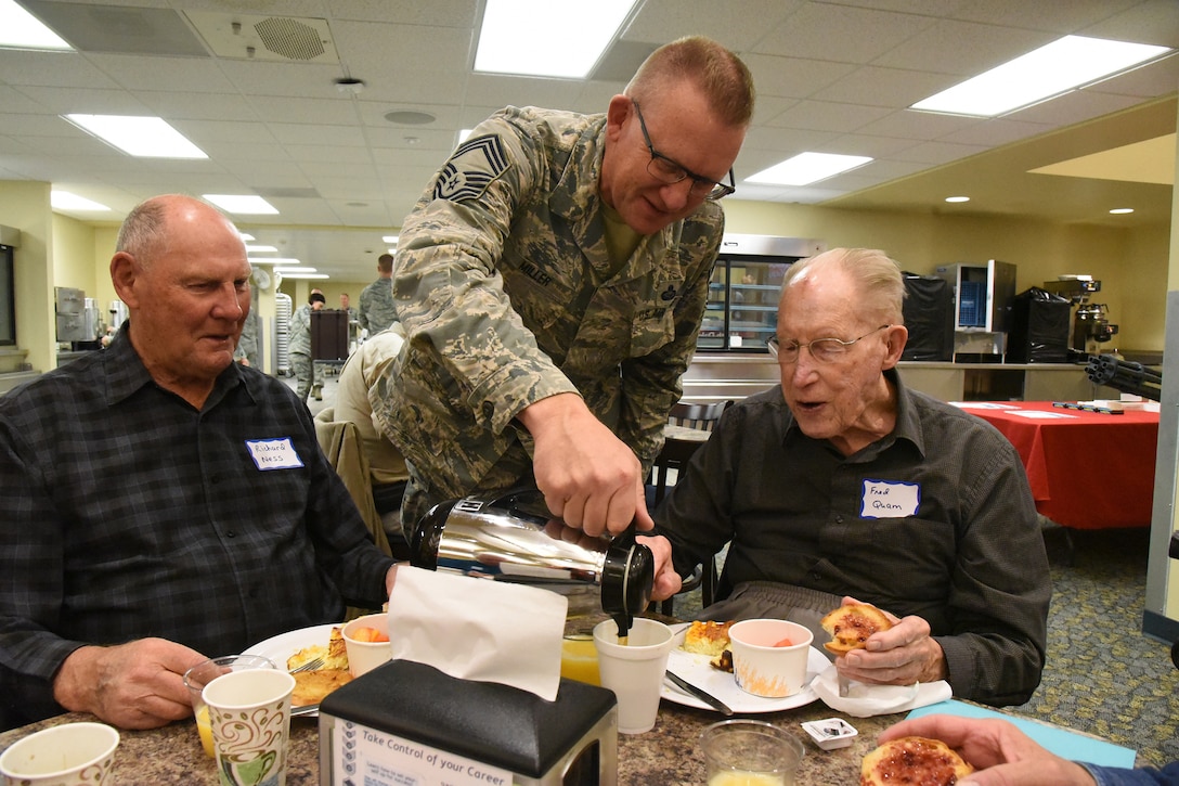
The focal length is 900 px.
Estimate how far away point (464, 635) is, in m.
0.734
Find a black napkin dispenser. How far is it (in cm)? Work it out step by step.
Location: (464, 733)
Edge pixels: (320, 726), (617, 737)
Size in the image = √((617 − 320)² + (737 − 726)²) = 297 px
Real size ≈ 22.9 cm
Depth = focal length × real size / size in the image = 900 × 22.9 / 297 = 69.4 cm
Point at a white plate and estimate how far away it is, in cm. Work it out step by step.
Location: (728, 683)
Edge pixels: (664, 681), (817, 694)
Size in the image = √((817 − 664)² + (694 − 681)²) = 154 px
Real size ≈ 17.8 cm
Depth = focal length × real size / size in the image = 900 × 17.8 / 154 = 104.0 cm
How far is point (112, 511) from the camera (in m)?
1.271
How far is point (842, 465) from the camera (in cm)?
138.6
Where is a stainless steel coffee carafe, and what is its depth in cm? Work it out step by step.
Location: (535, 550)
Edge pixels: (423, 522), (653, 581)
Size in the image = √((653 − 423)² + (581 − 522)²) = 237 px
Real size ≈ 21.3 cm
Depth = focal length × real size / size in the image = 900 × 21.3 / 237 = 80.9 cm
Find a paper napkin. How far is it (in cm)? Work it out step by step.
Location: (479, 629)
Edge pixels: (389, 603), (559, 651)
Size in the image = √((559 − 389)² + (651 − 603)²) = 177 px
Real size ≈ 14.2 cm
Depth = focal length × real size / size in the image = 900 × 14.2 / 177 = 72.2 cm
